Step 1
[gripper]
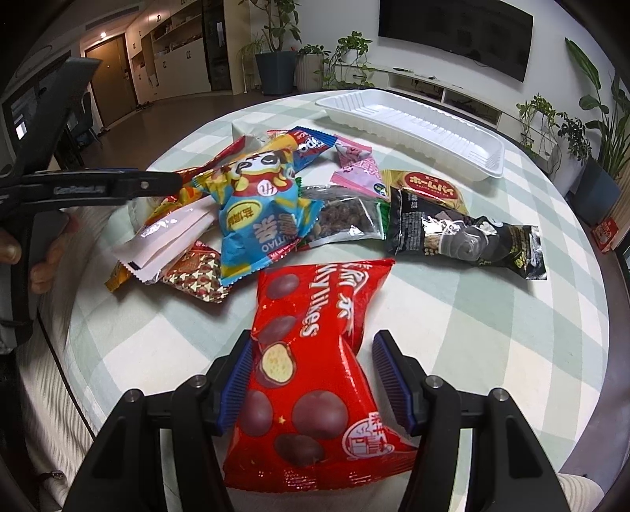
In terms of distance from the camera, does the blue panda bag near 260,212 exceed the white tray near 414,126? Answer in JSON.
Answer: {"estimate": false}
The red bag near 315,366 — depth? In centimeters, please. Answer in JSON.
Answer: {"estimate_cm": 7.9}
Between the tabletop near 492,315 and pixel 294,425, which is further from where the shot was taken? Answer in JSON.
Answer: {"estimate": "tabletop near 492,315"}
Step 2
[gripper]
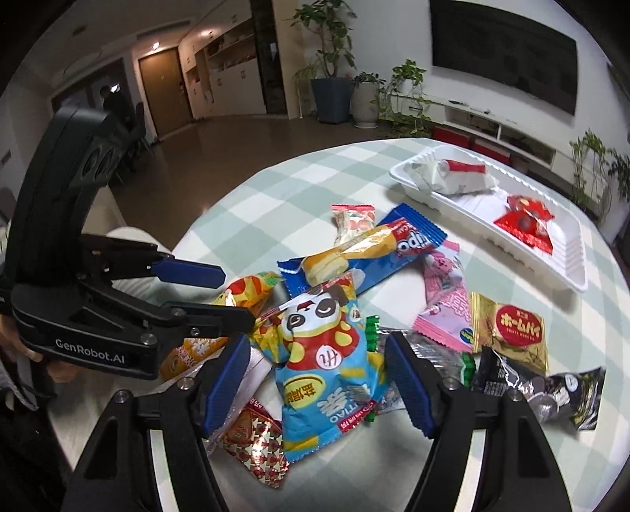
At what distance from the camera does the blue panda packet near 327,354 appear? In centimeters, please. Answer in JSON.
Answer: {"estimate_cm": 10.8}
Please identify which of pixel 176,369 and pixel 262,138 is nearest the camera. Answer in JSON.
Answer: {"estimate": "pixel 176,369"}
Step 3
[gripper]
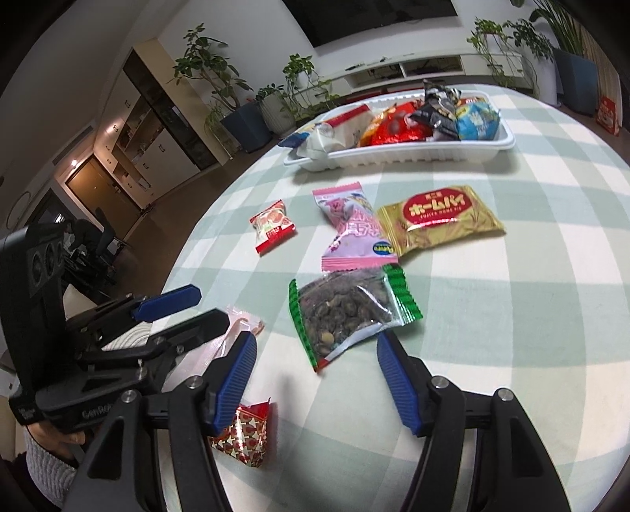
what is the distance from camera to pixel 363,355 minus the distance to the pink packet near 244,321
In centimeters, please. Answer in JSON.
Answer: {"estimate_cm": -5.6}
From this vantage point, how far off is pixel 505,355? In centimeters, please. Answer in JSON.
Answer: {"estimate_cm": 9.8}
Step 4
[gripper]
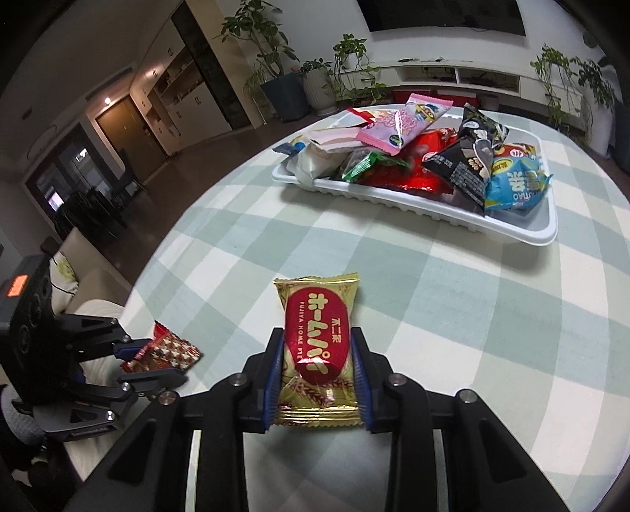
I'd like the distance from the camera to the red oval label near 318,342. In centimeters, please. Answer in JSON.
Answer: {"estimate_cm": 9.9}
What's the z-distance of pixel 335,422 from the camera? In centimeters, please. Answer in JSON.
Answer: {"estimate_cm": 8.6}
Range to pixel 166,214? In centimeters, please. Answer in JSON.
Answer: {"estimate_cm": 199.4}
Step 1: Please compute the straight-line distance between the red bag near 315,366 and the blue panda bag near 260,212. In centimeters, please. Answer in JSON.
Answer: {"estimate_cm": 8.6}
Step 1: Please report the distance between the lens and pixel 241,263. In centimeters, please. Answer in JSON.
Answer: {"estimate_cm": 12.8}
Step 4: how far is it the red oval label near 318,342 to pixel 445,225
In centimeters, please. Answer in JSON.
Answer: {"estimate_cm": 14.1}
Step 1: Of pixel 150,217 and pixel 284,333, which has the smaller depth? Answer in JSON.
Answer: {"estimate": "pixel 284,333"}
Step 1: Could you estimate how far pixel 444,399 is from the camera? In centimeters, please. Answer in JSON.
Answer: {"estimate_cm": 6.1}
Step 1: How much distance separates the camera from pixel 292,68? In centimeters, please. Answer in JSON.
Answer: {"estimate_cm": 186.2}
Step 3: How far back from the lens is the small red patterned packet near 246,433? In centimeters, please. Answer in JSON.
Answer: {"estimate_cm": 11.0}
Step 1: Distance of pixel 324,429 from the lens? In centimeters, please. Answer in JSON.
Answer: {"estimate_cm": 6.3}
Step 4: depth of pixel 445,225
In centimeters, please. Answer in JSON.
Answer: {"estimate_cm": 17.0}
